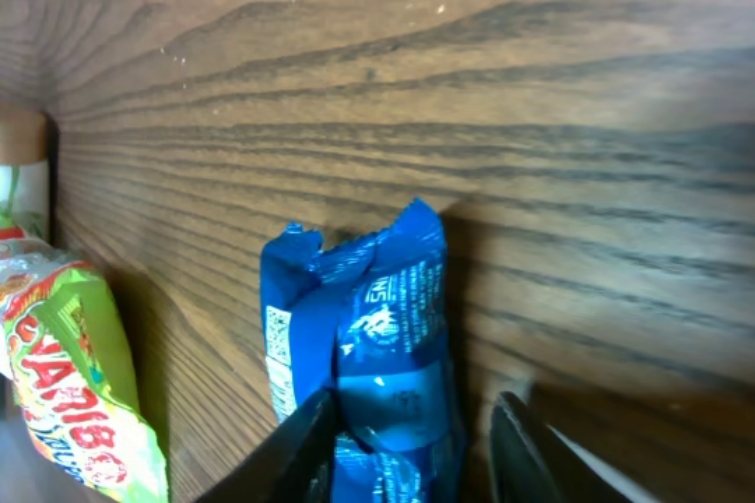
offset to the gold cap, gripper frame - 23.9 centimeters to the left / 2.7 centimeters up / 19.5 centimeters forward
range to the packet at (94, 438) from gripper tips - 21.5 centimeters
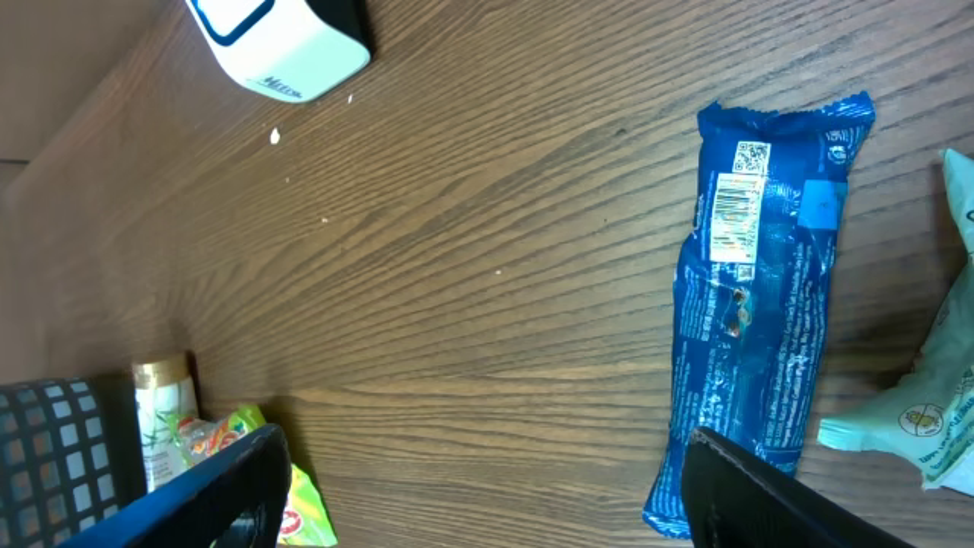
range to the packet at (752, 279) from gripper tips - 14.7 centimeters
